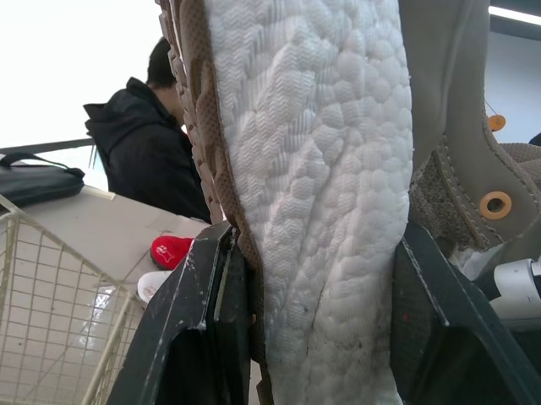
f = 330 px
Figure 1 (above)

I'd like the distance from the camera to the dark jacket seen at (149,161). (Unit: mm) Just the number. 828
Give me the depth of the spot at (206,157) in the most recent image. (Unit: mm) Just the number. 67
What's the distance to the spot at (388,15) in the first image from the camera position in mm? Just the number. 69
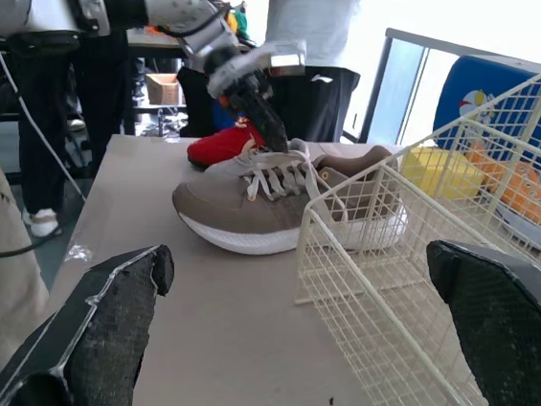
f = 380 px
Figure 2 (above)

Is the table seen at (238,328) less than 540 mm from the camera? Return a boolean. true
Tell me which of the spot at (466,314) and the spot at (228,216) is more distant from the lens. spot at (228,216)
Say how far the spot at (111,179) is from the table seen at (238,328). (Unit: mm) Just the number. 323
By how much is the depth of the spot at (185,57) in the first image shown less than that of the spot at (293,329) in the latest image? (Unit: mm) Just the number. 269
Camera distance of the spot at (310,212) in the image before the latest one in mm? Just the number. 68
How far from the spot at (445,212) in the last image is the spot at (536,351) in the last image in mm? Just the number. 193
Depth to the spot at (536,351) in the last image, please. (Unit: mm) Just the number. 64
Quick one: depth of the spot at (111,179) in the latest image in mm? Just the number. 535
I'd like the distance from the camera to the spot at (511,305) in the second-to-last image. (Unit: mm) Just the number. 284
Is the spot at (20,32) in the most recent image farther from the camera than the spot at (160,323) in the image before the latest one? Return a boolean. true
